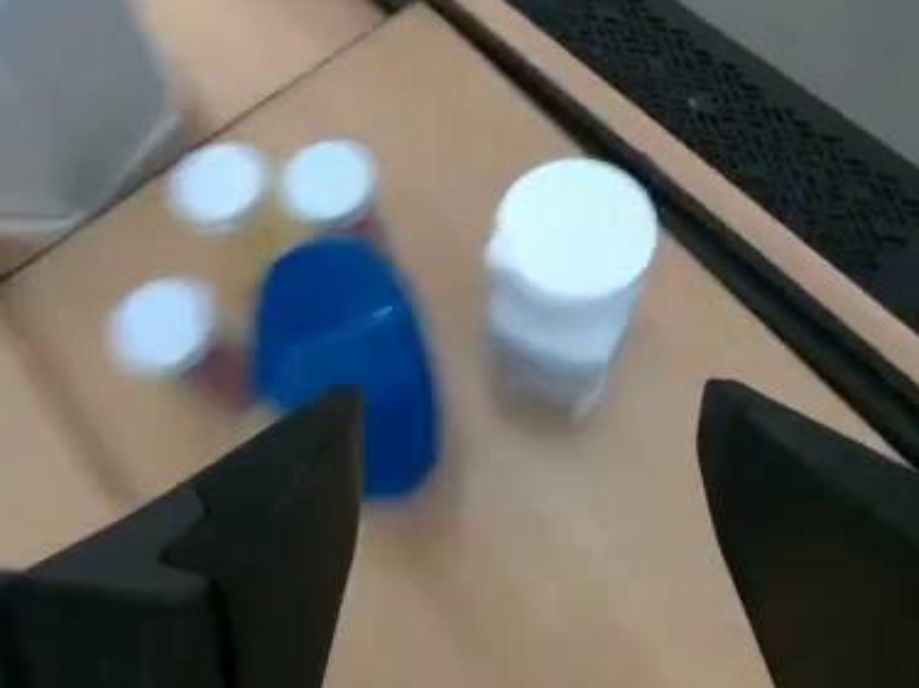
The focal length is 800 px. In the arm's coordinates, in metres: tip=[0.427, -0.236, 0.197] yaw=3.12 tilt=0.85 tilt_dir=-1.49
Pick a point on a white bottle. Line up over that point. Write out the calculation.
White bottle: pixel (572, 282)
Spot straight below the gripper: (547, 568)
Offset right in the picture ≈ 0.010 m
Offset up in the picture ≈ 0.052 m
Picture right, in the arm's axes = (cos(yaw), sin(yaw)) = (cos(3.12), sin(3.12)) = (-1.000, 0.022)
Picture up, in the arm's axes = (-sin(yaw), cos(yaw)) = (-0.022, -1.000)
Move = offset right × picture right + offset up × picture up = 0.010 × (-1.000, 0.022) + 0.052 × (-0.022, -1.000) = (-0.011, -0.052) m
Target = tip + move = (0.427, -0.236) + (-0.011, -0.052) = (0.416, -0.288) m
Length of the move = √((-0.011)² + (-0.052)²) = 0.053 m
Already lined up (within 0.02 m)? 0.053 ≥ 0.02, so no
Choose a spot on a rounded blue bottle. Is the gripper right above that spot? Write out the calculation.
Rounded blue bottle: pixel (341, 356)
Spot straight below the gripper: (547, 568)
Offset right in the picture ≈ -0.043 m
Offset up in the picture ≈ 0.033 m
Picture right, in the arm's axes = (cos(yaw), sin(yaw)) = (cos(3.12), sin(3.12)) = (-1.000, 0.022)
Picture up, in the arm's axes = (-sin(yaw), cos(yaw)) = (-0.022, -1.000)
Move = offset right × picture right + offset up × picture up = -0.043 × (-1.000, 0.022) + 0.033 × (-0.022, -1.000) = (0.042, -0.034) m
Target = tip + move = (0.427, -0.236) + (0.042, -0.034) = (0.469, -0.270) m
Length of the move = √(0.042² + (-0.034)²) = 0.054 m
Lined up (within 0.02 m)? 0.054 ≥ 0.02, so no
